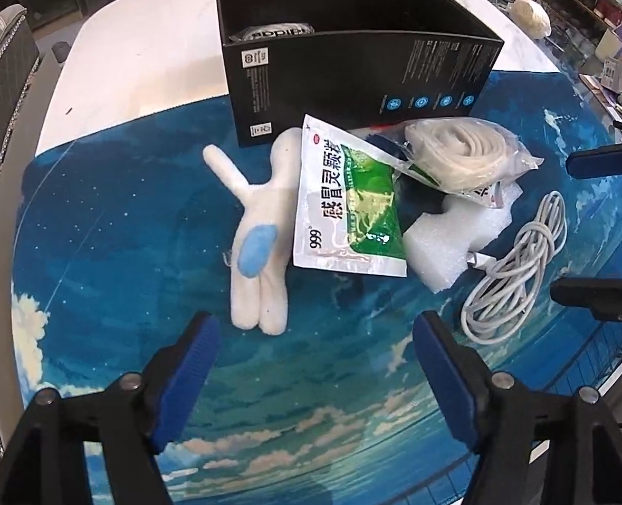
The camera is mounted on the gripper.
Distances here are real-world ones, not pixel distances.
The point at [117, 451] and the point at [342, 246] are 117 mm apart.
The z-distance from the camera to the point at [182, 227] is 166 mm.
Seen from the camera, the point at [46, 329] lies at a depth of 136 mm.
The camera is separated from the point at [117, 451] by 50 mm.
